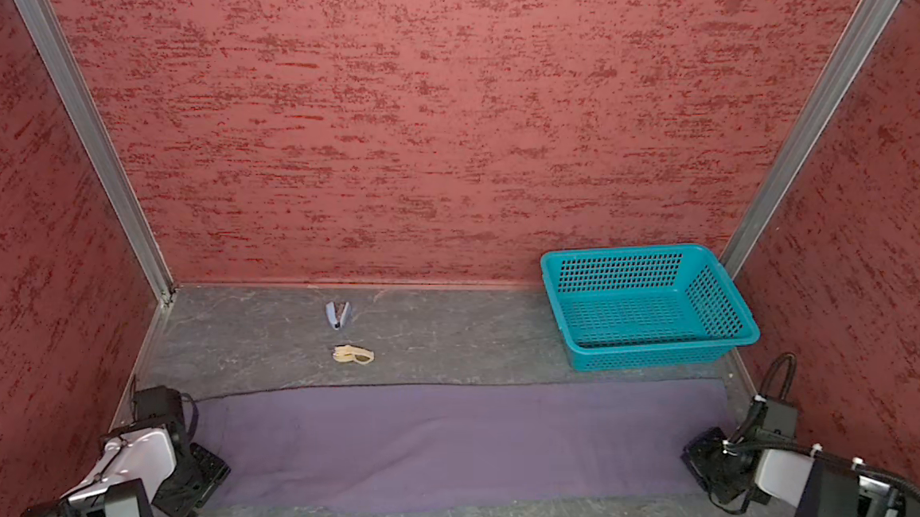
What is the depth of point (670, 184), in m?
1.07
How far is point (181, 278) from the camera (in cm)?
126.5
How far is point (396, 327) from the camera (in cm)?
117.3
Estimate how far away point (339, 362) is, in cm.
110.8
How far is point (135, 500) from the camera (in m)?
0.47
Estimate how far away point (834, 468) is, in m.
0.51
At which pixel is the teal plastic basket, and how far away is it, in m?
(646, 304), 1.214 m
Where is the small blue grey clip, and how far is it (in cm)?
(335, 312), 117.1 cm
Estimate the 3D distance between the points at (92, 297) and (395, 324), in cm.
55.2
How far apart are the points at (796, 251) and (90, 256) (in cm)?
123.9
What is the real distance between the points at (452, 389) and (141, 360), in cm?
63.9
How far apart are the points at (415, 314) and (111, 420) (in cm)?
62.0
